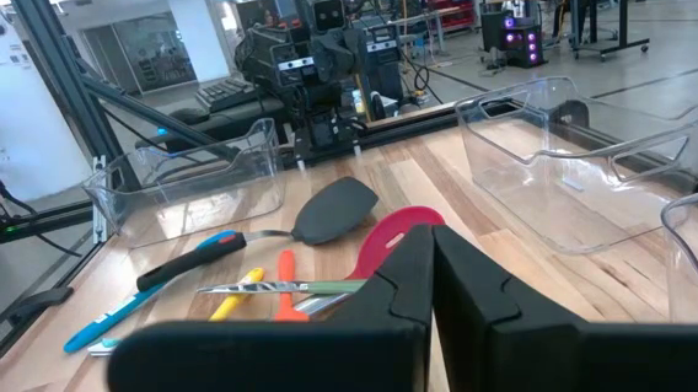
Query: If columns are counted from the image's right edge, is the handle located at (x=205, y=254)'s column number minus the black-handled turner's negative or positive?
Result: positive
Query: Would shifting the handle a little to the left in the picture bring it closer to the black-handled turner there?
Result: no
